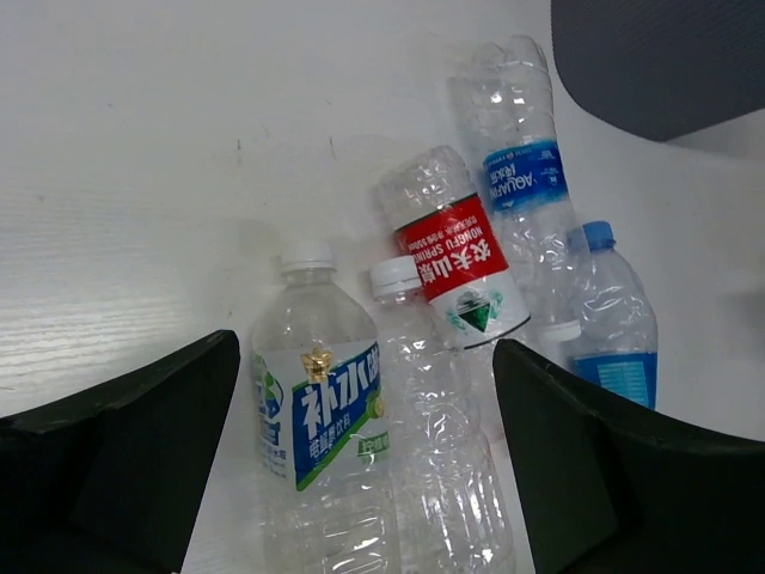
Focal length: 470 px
Is the red-labelled bottle near (454, 257) positioned on the right or on the left of the white-capped bottle near (319, 419), as seen in the image?
=> Right
relative to the blue-banded bottle near (520, 179), is the white-capped bottle near (319, 419) left or right in the picture?
=> Left
In the wrist camera image, which vertical direction is the blue-banded bottle near (520, 179) from the white-capped bottle near (319, 419)? Reply with down or up.
=> Up
For the white-capped bottle near (319, 419) to reach the blue-banded bottle near (520, 179), which depth direction relative to the camera is needed: farther or closer?
=> Farther
Quick one: in the image, is the red-labelled bottle near (454, 257) down or up from the white-capped bottle near (319, 419)?
=> Up
